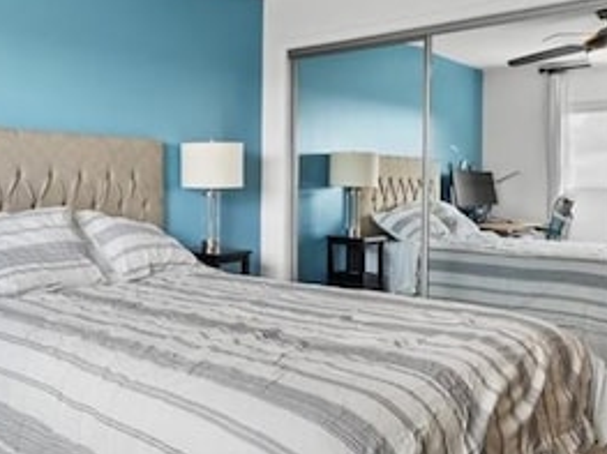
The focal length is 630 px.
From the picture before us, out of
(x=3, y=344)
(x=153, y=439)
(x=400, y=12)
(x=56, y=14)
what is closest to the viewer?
(x=153, y=439)

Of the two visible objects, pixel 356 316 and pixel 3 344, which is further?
pixel 356 316

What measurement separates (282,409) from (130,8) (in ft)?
9.82

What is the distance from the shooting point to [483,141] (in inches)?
163

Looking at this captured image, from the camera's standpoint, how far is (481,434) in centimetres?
160

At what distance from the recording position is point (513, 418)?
1.78 m

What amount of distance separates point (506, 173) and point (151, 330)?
9.20 ft

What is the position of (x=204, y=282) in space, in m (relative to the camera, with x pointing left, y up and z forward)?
(0.47, -0.25, 2.88)

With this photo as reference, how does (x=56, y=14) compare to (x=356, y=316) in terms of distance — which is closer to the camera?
(x=356, y=316)

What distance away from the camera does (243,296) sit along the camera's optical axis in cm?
257

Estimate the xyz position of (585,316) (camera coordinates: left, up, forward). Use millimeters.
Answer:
(-1364, -452, 3688)

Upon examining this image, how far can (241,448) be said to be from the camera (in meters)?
1.28

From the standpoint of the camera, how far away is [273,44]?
4638mm

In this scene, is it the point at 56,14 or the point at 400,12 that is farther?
the point at 400,12

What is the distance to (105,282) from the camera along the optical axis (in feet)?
8.82

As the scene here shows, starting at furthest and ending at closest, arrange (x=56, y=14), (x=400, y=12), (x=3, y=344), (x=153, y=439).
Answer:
(x=400, y=12)
(x=56, y=14)
(x=3, y=344)
(x=153, y=439)

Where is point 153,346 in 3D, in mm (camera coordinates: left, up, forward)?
(419, -328, 1693)

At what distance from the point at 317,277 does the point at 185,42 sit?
186cm

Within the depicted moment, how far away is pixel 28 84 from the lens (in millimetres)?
3041

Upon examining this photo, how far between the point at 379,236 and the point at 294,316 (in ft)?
7.31

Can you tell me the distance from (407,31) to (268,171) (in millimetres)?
1339

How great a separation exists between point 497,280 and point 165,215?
1.96 metres

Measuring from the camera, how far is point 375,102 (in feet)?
14.4
